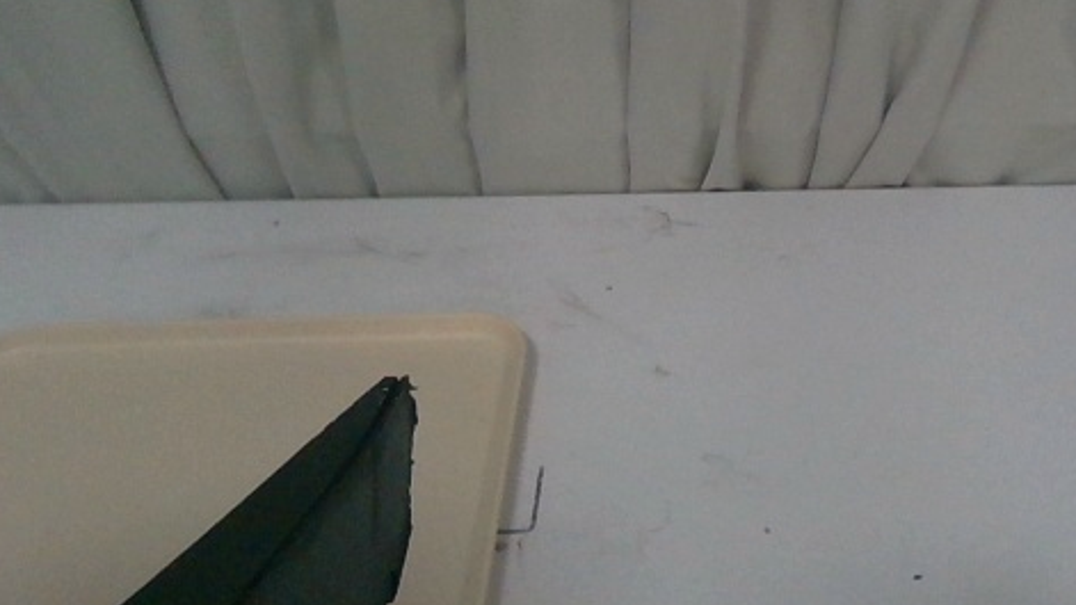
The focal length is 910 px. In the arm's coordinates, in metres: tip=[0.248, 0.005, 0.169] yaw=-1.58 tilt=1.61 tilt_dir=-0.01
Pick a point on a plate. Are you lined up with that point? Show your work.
Plate: at (170, 485)
Going straight down, the gripper lands: below the picture
Error right in the picture ≈ -0.245 m
Error up in the picture ≈ 0.222 m
Picture right, in the arm's axes = (cos(yaw), sin(yaw)) = (cos(-1.58), sin(-1.58)) = (-0.009, -1.000)
Picture up, in the arm's axes = (-sin(yaw), cos(yaw)) = (1.000, -0.009)
Move = error right · picture right + error up · picture up = -0.245 · (-0.009, -1.000) + 0.222 · (1.000, -0.009) = (0.224, 0.243) m
Goal = tip + move = (0.248, 0.005) + (0.224, 0.243) = (0.472, 0.248) m
Distance to move = √(0.224² + 0.243²) = 0.330 m
Lined up (within 0.02 m)? 0.330 ≥ 0.02, so no
